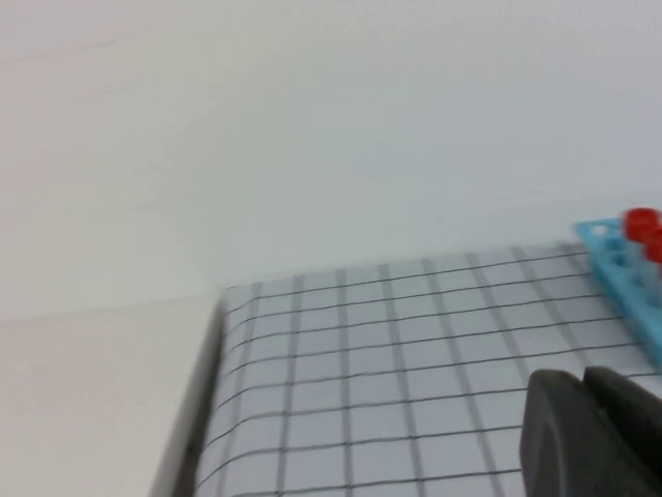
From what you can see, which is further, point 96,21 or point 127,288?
point 127,288

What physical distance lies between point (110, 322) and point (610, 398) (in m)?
0.669

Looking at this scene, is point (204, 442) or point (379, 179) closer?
point (204, 442)

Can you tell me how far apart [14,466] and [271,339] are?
0.766 ft

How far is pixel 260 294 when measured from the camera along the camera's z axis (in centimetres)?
68.6

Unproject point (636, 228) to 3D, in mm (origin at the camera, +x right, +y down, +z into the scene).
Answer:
(223, -20, 466)

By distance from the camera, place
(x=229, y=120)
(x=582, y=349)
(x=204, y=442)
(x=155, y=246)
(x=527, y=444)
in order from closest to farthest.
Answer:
(x=527, y=444) → (x=582, y=349) → (x=204, y=442) → (x=229, y=120) → (x=155, y=246)

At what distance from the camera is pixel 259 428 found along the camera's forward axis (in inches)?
19.17

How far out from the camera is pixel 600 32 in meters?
0.595

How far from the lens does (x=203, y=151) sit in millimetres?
644

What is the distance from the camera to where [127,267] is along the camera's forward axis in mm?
704

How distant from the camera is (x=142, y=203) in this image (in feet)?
2.197

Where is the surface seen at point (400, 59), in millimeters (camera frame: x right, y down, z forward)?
(65, -188, 605)

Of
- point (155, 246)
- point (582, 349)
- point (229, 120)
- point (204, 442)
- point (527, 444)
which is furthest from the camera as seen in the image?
point (155, 246)

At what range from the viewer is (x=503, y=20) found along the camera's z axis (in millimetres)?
590

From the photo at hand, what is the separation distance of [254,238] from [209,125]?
13.0 centimetres

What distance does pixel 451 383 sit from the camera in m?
0.496

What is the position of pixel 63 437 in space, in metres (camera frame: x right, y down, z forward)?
(-0.224, 0.151, 0.528)

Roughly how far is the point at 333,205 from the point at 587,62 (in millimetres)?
282

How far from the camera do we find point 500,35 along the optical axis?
59.6 cm

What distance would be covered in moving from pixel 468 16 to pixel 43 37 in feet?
1.303

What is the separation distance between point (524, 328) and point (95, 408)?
0.382 metres
